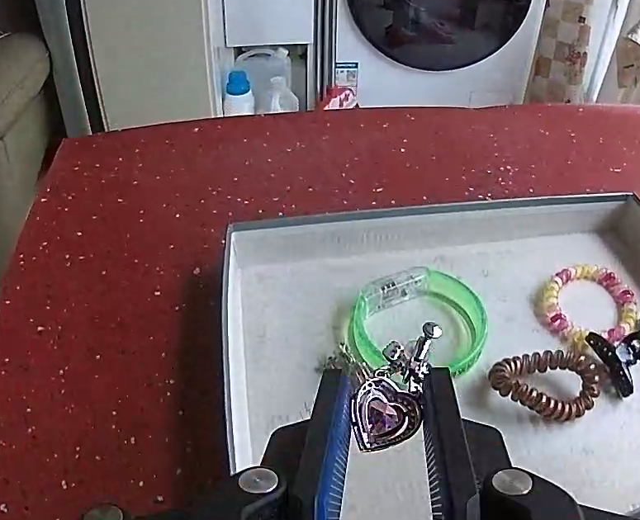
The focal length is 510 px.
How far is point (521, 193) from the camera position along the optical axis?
384 millimetres

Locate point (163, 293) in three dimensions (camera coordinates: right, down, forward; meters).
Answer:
(-0.101, 0.021, 0.317)

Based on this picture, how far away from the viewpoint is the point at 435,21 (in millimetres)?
1205

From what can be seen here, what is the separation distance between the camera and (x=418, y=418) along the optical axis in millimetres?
122

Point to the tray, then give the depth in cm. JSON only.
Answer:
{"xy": [251, 350], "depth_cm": 27.9}

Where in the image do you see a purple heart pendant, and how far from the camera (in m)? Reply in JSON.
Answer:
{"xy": [385, 416], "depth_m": 0.122}

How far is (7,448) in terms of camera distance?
236mm

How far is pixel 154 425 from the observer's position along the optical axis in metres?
0.251

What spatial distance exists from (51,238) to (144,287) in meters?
0.107

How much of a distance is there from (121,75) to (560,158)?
2.992 ft

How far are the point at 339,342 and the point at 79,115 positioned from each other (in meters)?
1.031

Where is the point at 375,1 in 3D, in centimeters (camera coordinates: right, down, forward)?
(12.4, -65.3, 116.4)

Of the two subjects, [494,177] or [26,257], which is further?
[494,177]

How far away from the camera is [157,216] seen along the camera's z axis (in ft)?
1.215

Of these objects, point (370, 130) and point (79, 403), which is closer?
point (79, 403)

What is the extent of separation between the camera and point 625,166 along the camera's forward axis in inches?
16.49

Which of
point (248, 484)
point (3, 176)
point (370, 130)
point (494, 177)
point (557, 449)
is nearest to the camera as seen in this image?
point (248, 484)

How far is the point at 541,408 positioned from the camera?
22.9cm

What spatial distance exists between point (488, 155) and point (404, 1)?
3.062ft
